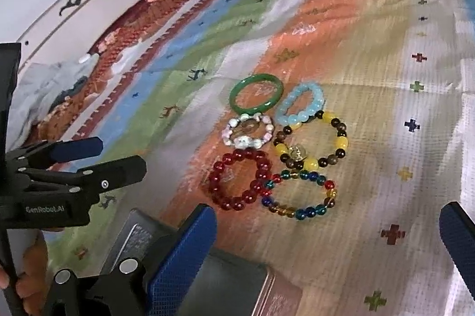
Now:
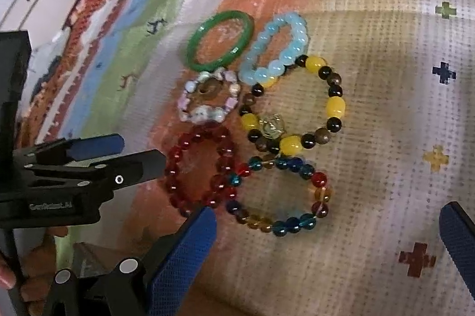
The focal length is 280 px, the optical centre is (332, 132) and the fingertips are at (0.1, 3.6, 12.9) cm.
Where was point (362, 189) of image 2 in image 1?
[357, 191]
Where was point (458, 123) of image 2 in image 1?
[420, 154]
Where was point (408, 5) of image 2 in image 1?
[392, 83]
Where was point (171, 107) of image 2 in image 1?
[215, 135]
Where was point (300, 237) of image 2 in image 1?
[314, 221]
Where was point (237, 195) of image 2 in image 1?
[270, 194]
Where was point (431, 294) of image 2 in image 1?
[403, 254]
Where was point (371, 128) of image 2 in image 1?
[363, 157]
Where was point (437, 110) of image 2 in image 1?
[406, 147]
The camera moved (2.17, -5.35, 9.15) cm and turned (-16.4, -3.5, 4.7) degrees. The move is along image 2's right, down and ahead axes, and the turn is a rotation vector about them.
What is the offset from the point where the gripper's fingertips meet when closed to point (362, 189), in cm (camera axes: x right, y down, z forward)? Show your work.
In image 1: (357, 191)
Lens distortion: small
Corrected for the turn = (357, 191) rotated by (16.4, 3.5, -4.7) degrees = (375, 107)
Shift in y = 107 - 189 = -82 px
Pixels from centre = 107 - 132 = -25 px
Depth = (focal length * move down - pixels from centre * move ahead) / shift = (280 * (-5.35) - (-25) * 9.15) / (-82) = (-1498 - (-228.75)) / (-82) = -1269.25 / (-82) = 15.5 cm
Right of the camera = (x - centre x) * depth / focal length = (362 - 332) * 15.5 / 280 = 1.7 cm
Down from the camera = (y - centre y) * depth / focal length = (189 - 132) * 15.5 / 280 = 3.2 cm
From the fingertips = (right, down, depth) - fingertips = (1.7, 3.2, 15.5) - (0.1, 3.6, 12.9) = (1.6, -0.4, 2.6) cm
Between the fingers? no
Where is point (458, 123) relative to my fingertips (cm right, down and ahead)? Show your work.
In image 1: (420, 154)
Lens distortion: small
Corrected for the turn = (420, 154) rotated by (16.4, 3.5, -4.7) degrees = (440, 64)
Shift in y = 64 - 123 = -59 px
Pixels from centre = 64 - 132 = -68 px
Depth = (focal length * move down - pixels from centre * move ahead) / shift = (280 * (-5.35) - (-68) * 9.15) / (-59) = (-1498 - (-622.2)) / (-59) = -875.8 / (-59) = 14.8 cm
Right of the camera: about 7.3 cm
Down from the camera: about -0.5 cm
From the fingertips = (right, down, depth) - fingertips = (7.3, -0.5, 14.8) - (0.1, 3.6, 12.9) = (7.2, -4.1, 1.9) cm
Between the fingers? no
